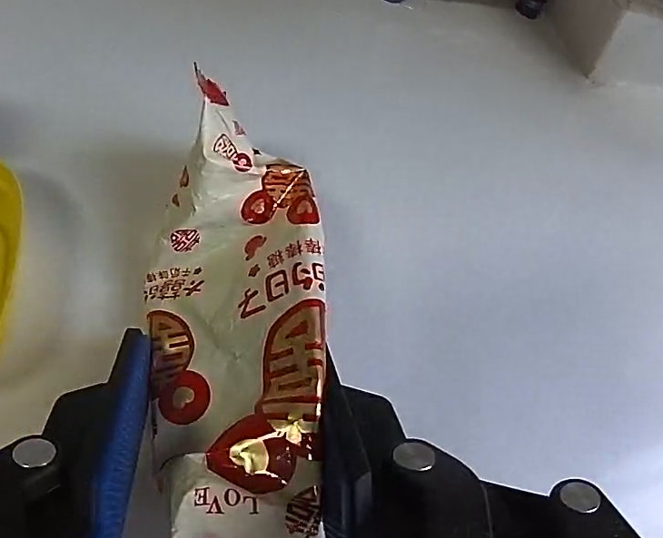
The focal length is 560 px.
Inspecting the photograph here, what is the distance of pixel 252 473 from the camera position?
0.09 m

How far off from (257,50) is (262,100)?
1.04 inches

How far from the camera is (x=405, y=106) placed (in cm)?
18.8

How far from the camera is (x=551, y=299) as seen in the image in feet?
0.53

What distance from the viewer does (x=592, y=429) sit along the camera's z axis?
14.3 centimetres

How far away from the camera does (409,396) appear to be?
0.14 meters

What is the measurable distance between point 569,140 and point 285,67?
111 millimetres

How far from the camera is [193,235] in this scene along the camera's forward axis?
12.4 cm

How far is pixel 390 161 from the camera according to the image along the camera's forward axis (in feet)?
0.57

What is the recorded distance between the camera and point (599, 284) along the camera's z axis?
0.548ft

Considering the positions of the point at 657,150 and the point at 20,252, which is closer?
the point at 20,252

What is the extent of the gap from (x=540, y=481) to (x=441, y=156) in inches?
4.12

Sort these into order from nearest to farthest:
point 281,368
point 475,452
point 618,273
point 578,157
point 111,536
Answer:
point 111,536
point 281,368
point 475,452
point 618,273
point 578,157

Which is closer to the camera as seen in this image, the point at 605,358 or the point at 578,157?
the point at 605,358

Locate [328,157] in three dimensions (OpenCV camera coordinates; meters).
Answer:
(-0.001, -0.034, 0.171)

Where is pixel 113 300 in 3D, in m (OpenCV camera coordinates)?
(-0.056, 0.009, 0.136)

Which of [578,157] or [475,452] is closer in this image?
[475,452]

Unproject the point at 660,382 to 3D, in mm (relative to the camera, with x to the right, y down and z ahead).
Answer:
(107, 37, 154)

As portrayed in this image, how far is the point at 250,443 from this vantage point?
0.09 m

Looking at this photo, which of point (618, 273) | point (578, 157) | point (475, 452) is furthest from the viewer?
point (578, 157)

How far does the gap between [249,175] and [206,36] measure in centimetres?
9.5

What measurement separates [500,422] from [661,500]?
6.3 cm

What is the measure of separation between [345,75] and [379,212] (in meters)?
0.06
